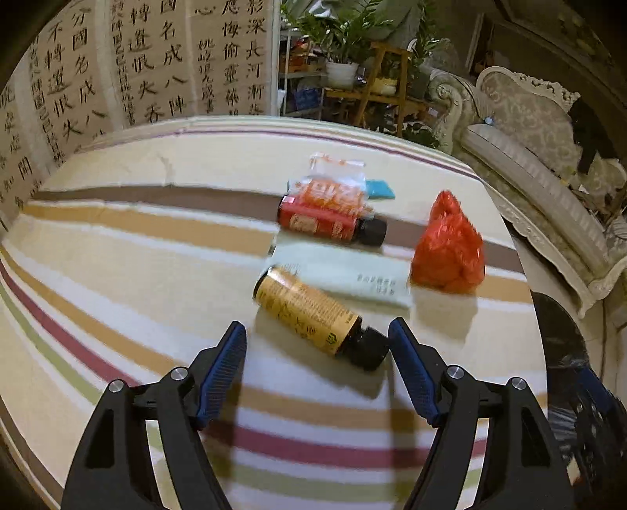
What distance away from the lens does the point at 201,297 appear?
0.128 metres

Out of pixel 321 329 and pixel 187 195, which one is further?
pixel 187 195

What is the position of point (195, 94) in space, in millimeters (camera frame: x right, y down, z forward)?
(-429, -600, 614)

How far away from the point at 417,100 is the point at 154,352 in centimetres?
135.8

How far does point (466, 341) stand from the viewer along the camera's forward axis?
0.124 meters

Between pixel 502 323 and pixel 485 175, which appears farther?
pixel 485 175

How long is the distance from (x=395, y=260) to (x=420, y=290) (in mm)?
26

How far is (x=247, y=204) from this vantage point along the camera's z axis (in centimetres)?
17.7

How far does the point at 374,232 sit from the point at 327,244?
3.1cm

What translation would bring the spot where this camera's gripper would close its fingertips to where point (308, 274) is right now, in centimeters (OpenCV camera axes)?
(-0.4, -2.9, 0.8)

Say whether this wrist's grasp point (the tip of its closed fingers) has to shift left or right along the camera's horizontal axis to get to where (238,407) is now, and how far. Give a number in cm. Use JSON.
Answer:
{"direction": "left", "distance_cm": 3.7}

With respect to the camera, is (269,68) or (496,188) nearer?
(269,68)

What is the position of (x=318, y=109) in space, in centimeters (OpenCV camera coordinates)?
(0.7, -92.0, 122.3)

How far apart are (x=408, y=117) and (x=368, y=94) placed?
156.2 centimetres

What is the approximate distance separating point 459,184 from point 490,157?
125.6 cm

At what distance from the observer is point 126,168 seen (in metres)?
0.207

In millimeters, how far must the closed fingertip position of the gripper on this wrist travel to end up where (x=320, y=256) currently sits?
42

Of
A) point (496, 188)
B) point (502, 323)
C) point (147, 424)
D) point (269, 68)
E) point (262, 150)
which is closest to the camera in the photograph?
point (147, 424)

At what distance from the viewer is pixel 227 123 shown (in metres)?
0.278

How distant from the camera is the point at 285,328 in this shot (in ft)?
0.404

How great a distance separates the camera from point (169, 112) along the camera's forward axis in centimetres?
59.8

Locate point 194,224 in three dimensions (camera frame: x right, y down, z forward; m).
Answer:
(-0.090, -0.029, 0.160)

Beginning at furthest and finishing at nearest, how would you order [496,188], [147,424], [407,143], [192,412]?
[496,188], [407,143], [147,424], [192,412]

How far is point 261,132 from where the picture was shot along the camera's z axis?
10.14 inches

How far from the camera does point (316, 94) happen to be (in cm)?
113.3

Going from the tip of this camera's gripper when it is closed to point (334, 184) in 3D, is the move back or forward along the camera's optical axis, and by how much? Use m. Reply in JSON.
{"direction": "forward", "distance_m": 0.019}

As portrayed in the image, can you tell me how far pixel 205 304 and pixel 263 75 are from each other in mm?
974
